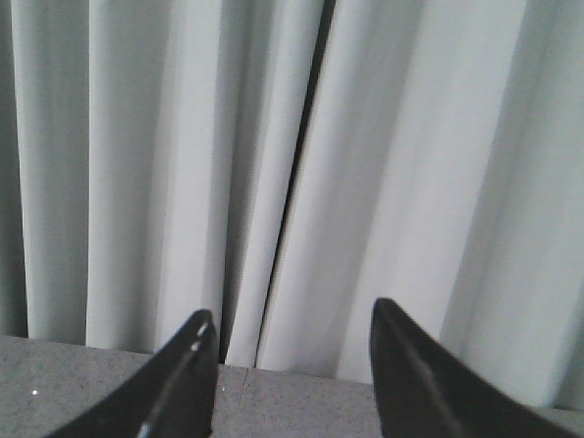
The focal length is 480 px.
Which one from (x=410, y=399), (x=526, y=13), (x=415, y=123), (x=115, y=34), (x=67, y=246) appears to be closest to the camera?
(x=410, y=399)

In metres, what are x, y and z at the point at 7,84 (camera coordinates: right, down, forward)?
(-0.359, -0.169, 0.608)

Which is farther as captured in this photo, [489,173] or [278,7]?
[489,173]

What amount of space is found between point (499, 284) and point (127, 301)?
0.51 metres

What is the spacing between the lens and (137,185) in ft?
2.06

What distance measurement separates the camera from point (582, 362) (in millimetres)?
679

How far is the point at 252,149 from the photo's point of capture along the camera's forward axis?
60.4cm

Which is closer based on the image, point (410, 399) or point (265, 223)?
point (410, 399)

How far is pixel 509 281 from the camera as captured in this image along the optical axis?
0.66 m

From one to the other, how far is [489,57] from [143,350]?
0.60m

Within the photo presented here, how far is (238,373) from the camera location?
660mm

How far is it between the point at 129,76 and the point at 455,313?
51.4cm

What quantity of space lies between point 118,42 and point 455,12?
15.12 inches

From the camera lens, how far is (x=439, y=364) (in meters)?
0.08

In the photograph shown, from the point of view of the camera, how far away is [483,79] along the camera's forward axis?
1.793ft

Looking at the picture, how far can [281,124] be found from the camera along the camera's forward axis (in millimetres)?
568

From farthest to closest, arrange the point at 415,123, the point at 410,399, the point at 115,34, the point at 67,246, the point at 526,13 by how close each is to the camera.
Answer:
1. the point at 67,246
2. the point at 415,123
3. the point at 115,34
4. the point at 526,13
5. the point at 410,399

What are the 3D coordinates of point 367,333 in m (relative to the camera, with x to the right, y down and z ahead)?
(0.108, 0.163, 0.695)

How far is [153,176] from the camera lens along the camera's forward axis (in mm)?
632

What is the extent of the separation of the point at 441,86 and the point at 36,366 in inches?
24.01

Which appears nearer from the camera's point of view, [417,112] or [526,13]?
[526,13]

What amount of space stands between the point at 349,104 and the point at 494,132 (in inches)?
6.58

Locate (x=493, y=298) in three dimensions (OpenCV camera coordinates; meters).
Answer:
(0.277, 0.109, 0.675)
